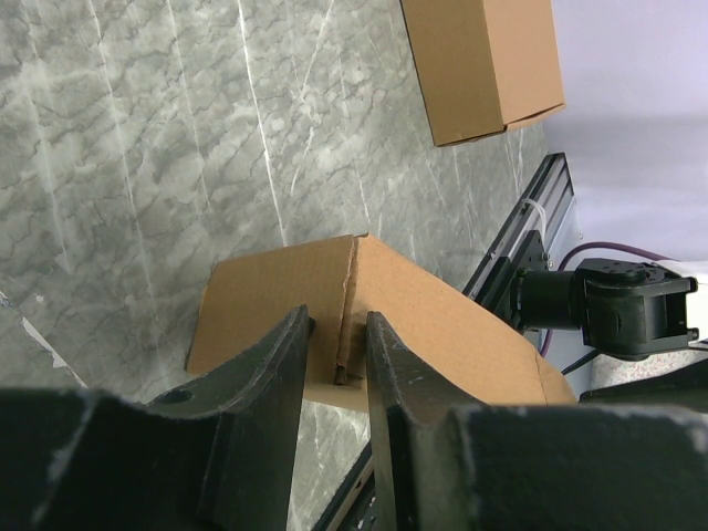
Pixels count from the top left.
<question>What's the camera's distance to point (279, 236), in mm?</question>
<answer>I'd say 242 millimetres.</answer>
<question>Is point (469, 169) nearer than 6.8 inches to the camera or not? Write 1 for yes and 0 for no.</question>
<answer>0</answer>
